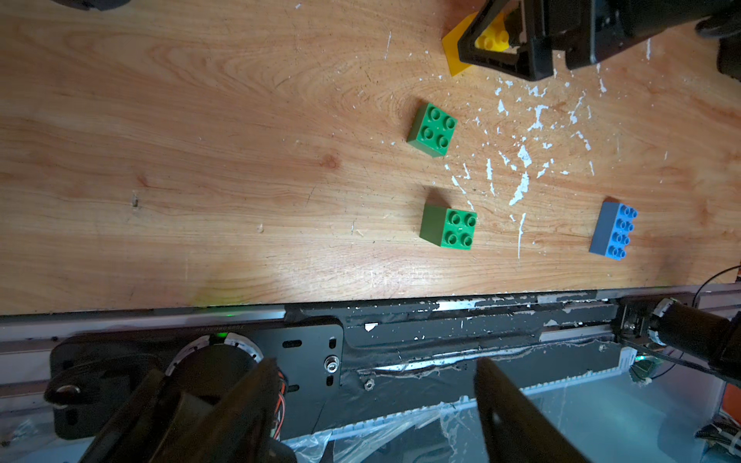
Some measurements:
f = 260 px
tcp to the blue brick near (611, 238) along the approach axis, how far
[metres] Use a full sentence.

Along the tool axis, the blue brick near (611, 238) sits beyond the tool tip by 0.210 m.

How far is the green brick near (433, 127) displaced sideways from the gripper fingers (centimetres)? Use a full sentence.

To be in line with the green brick near (433, 127), the fingertips should slide 5.0 cm right.

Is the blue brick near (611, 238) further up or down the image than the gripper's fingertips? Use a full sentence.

The blue brick near (611, 238) is further up in the image.

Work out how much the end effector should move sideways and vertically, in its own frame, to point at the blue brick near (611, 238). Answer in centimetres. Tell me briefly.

Go 28.7 cm right and 6.9 cm down.

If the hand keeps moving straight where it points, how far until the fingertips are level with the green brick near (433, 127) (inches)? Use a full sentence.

The green brick near (433, 127) lies ahead of the gripper tips, along the gripper axis, by 6.6 in.

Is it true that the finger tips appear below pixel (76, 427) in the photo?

No.

